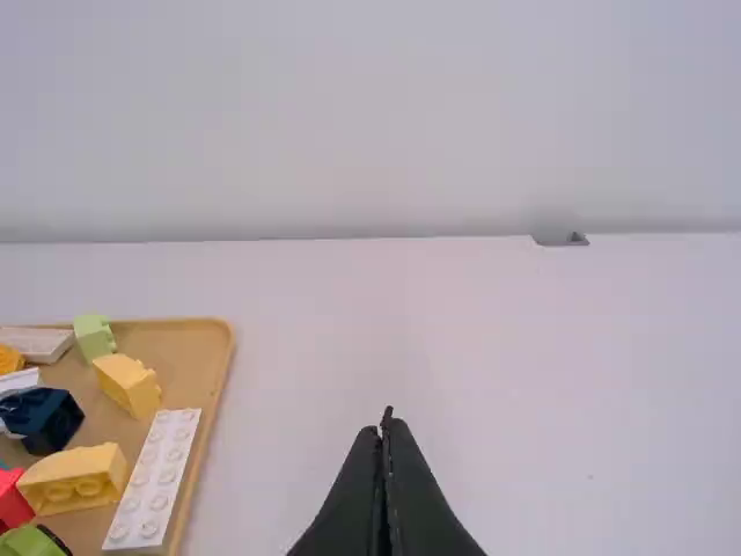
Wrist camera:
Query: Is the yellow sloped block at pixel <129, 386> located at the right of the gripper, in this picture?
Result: Nope.
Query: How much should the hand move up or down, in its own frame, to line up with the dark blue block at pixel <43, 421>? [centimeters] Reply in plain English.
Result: The gripper's vertical error to the dark blue block at pixel <43, 421>, expressed in its own frame, is 13.3 cm down.
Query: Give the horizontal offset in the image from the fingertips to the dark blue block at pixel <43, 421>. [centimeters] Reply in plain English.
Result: To be in line with the dark blue block at pixel <43, 421>, the fingertips should slide 21.7 cm left.
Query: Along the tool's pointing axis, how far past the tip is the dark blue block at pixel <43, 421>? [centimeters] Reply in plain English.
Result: The forward offset of the dark blue block at pixel <43, 421> from the gripper's fingertips along the approach axis is 14.8 cm.
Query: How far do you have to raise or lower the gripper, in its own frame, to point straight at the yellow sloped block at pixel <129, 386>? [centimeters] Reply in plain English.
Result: The TCP, moving up or down in the tool frame to center on the yellow sloped block at pixel <129, 386>, needs to go 13.0 cm down.
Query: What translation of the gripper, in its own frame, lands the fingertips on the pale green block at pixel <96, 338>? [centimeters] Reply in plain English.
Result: In gripper coordinates, the offset from the fingertips to the pale green block at pixel <96, 338> is 23.3 cm left, 13.0 cm down and 23.9 cm forward.
